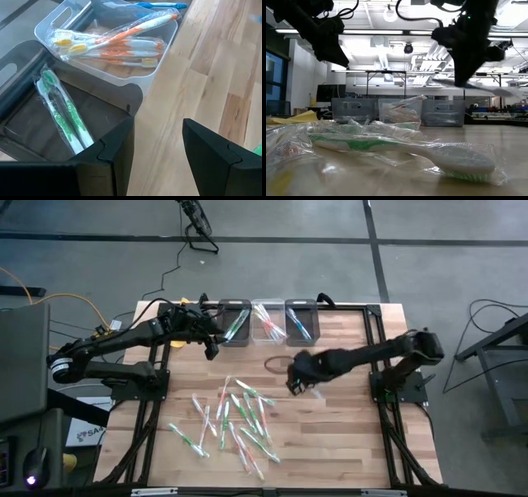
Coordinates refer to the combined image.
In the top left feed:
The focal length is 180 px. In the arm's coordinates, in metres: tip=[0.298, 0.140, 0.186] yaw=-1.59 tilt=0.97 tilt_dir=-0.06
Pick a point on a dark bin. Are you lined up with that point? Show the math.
Dark bin: pixel (26, 96)
Spot straight below the gripper: (144, 184)
Error right in the picture ≈ -0.194 m
Error up in the picture ≈ 0.123 m
Picture right, in the arm's axes = (cos(yaw), sin(yaw)) = (cos(-1.59), sin(-1.59)) = (-0.019, -1.000)
Picture up, in the arm's axes = (-sin(yaw), cos(yaw)) = (1.000, -0.019)
Move = error right × picture right + error up × picture up = -0.194 × (-0.019, -1.000) + 0.123 × (1.000, -0.019) = (0.127, 0.192) m
Target = tip + move = (0.298, 0.140) + (0.127, 0.192) = (0.425, 0.332) m
Length of the move = √(0.127² + 0.192²) = 0.230 m
Lined up (within 0.02 m)? 0.230 ≥ 0.02, so no
